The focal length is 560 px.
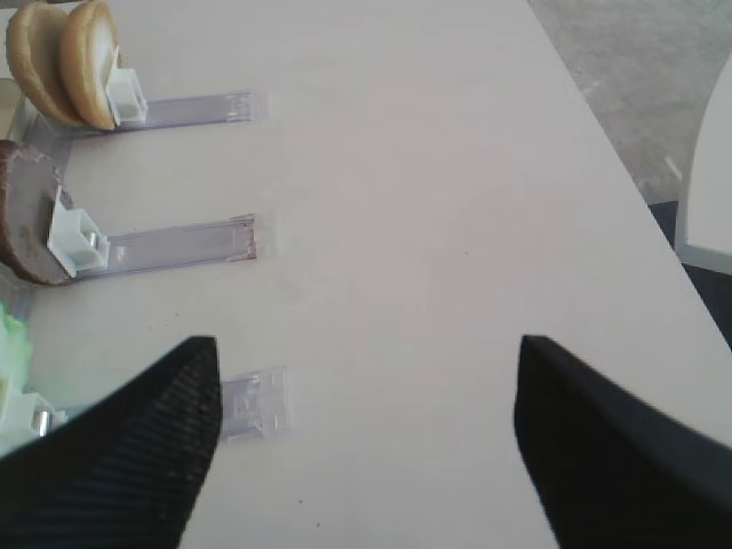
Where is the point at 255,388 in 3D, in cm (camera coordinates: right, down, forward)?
(-6.0, 6.9, 29.6)

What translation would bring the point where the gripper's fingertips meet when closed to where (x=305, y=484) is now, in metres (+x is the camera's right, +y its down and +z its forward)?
(-0.030, 0.084, 0.147)

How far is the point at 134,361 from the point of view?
303 mm

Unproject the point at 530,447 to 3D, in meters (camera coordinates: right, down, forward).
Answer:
(0.033, 0.039, 0.113)

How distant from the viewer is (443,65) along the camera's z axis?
480 millimetres

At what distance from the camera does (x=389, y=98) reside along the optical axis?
0.45 metres

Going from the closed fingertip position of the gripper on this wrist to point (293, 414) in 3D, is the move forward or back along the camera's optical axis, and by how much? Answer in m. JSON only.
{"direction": "forward", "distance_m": 0.166}

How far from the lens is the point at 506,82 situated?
469 millimetres

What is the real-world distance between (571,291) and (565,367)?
10.16 inches

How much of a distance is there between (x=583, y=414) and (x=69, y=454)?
0.08 m

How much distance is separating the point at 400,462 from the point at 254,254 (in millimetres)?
154

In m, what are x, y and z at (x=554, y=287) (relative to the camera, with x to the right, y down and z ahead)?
(0.114, 0.019, 0.345)

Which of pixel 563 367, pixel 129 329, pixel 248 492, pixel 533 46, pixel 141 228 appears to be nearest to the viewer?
pixel 563 367

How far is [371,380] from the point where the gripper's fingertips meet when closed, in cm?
18.4

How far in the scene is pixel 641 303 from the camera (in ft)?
1.12

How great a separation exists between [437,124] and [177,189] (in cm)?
20.0

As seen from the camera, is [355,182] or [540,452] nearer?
[540,452]

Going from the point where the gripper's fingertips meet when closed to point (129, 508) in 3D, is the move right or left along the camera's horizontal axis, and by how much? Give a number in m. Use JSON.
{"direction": "left", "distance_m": 0.033}

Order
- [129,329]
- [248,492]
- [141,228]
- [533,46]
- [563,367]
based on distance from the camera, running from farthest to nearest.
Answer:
[533,46], [141,228], [129,329], [248,492], [563,367]

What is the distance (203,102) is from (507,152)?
24.0 centimetres

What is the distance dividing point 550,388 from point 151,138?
1.256ft

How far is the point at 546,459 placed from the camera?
106 mm

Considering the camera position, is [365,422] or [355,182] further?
[355,182]

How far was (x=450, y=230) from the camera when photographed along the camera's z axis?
36.9 cm

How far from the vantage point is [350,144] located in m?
0.42

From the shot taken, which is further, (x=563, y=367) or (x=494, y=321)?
(x=494, y=321)

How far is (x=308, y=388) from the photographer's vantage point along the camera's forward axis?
297 mm
